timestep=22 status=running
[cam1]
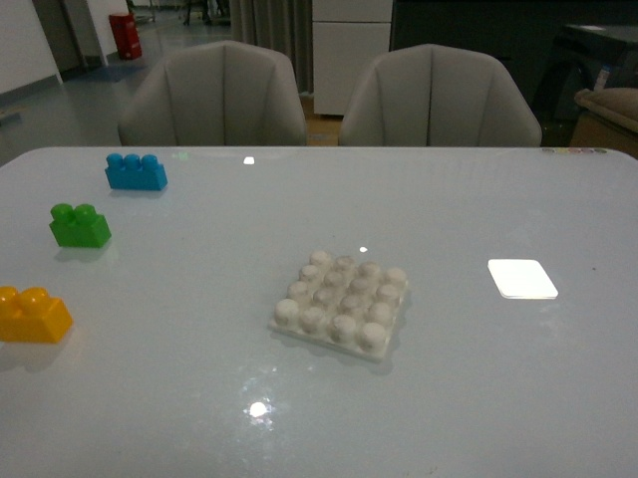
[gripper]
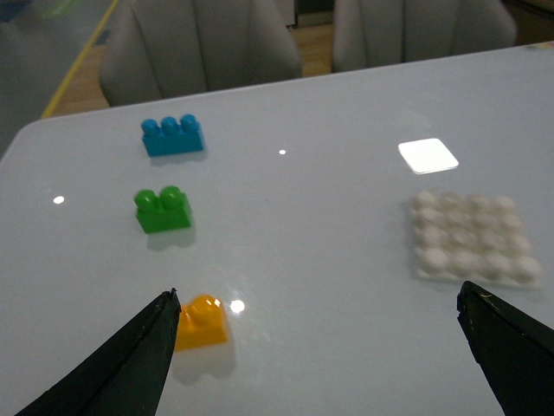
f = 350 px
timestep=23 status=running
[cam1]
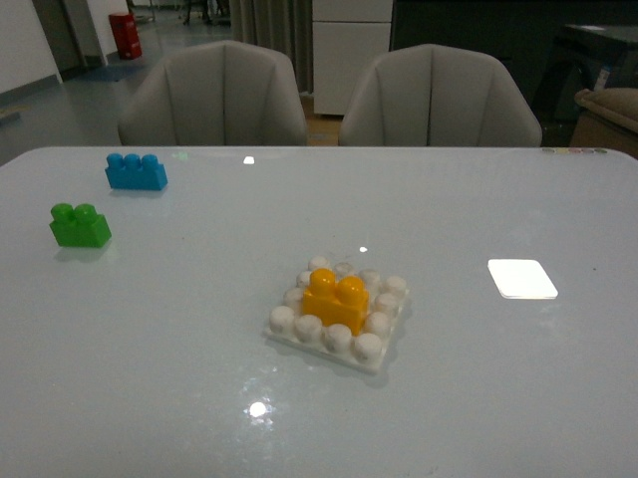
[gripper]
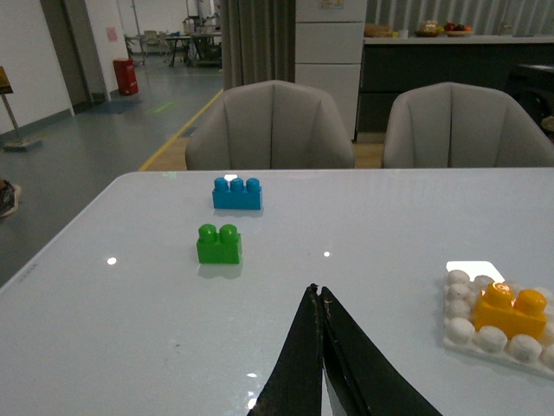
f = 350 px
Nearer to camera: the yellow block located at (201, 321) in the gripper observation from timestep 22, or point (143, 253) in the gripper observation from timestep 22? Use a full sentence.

The yellow block located at (201, 321) in the gripper observation from timestep 22 is nearer the lens.

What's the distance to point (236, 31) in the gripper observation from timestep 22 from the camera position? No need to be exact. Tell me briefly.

I'd say 85 cm.

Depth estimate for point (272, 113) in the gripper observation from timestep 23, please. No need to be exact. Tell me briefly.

Looks like 103 cm.

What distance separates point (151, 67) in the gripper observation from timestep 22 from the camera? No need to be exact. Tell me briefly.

Around 87 cm.

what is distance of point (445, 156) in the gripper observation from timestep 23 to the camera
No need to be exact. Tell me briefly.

That's 100 cm.

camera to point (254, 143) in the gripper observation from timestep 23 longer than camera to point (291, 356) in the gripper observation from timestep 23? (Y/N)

Y

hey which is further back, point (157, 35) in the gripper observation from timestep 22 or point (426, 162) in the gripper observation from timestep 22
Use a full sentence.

I'd go with point (157, 35) in the gripper observation from timestep 22.

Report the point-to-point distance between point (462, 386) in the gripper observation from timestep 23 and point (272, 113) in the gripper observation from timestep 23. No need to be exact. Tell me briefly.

Around 86 cm, point to point.

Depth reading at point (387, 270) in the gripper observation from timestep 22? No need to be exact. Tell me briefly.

40 cm, roughly.

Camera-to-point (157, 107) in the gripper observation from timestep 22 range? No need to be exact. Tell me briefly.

Its depth is about 74 cm.

